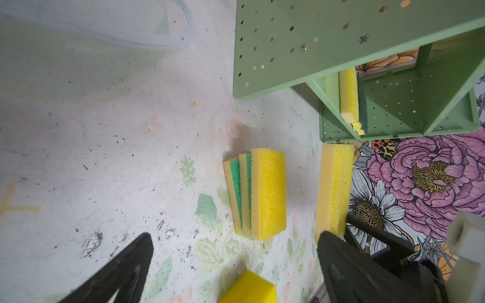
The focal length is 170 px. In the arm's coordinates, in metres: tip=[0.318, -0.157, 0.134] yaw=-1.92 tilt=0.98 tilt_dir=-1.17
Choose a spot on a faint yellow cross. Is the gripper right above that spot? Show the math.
Faint yellow cross: pixel (38, 208)
Going straight down, the gripper lands at: (145, 210)
Error right in the image ~ -0.074 m
Error up in the image ~ 0.013 m
Image right, in the arm's axes = (cos(yaw), sin(yaw)) = (cos(-1.92), sin(-1.92)) = (-0.342, -0.940)
Image up, in the arm's axes = (-sin(yaw), cos(yaw)) = (0.940, -0.342)
Move = error right * image right + error up * image up = -0.074 * (-0.342, -0.940) + 0.013 * (0.940, -0.342) = (0.038, 0.065) m
Target = tip + move = (0.318, -0.157) + (0.038, 0.065) = (0.356, -0.092) m
Distance to move = sqrt(0.038**2 + 0.065**2) = 0.075 m
Lined up (within 0.02 m)? 0.075 >= 0.02, so no
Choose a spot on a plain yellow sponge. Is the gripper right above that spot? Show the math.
Plain yellow sponge: pixel (268, 161)
Going straight down, the gripper lands at: (145, 210)
Error right in the image ~ 0.139 m
Error up in the image ~ 0.051 m
Image right, in the arm's axes = (cos(yaw), sin(yaw)) = (cos(-1.92), sin(-1.92)) = (-0.342, -0.940)
Image up, in the arm's axes = (-sin(yaw), cos(yaw)) = (0.940, -0.342)
Move = error right * image right + error up * image up = 0.139 * (-0.342, -0.940) + 0.051 * (0.940, -0.342) = (0.000, -0.148) m
Target = tip + move = (0.318, -0.157) + (0.000, -0.148) = (0.318, -0.305) m
Distance to move = sqrt(0.000**2 + (-0.148)**2) = 0.148 m
Lined up (within 0.02 m)? 0.148 >= 0.02, so no
